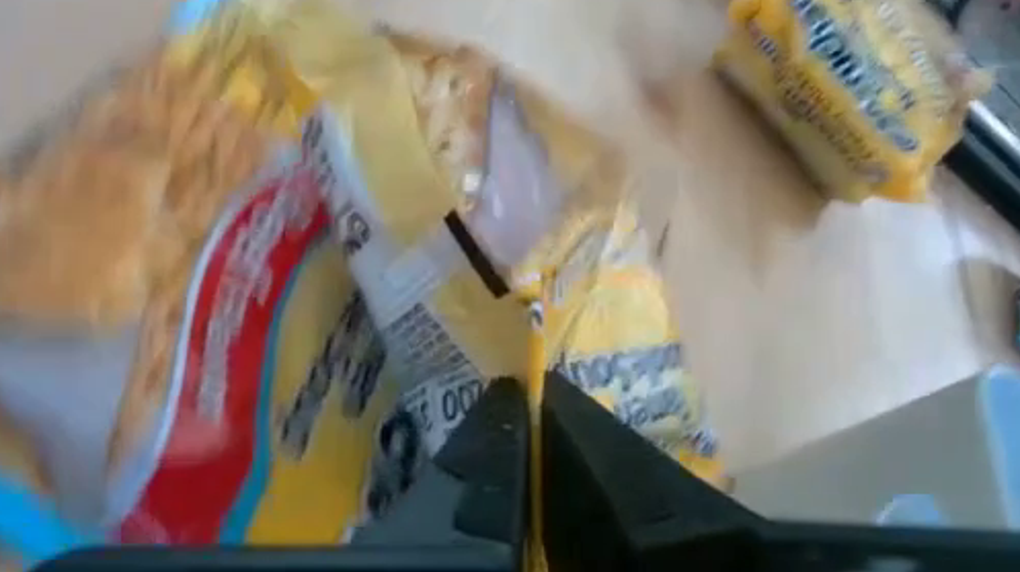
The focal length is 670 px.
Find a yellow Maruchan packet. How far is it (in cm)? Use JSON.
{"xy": [848, 66], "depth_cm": 31.0}
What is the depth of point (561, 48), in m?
0.293
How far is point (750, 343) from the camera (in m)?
0.271
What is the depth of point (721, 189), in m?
0.312
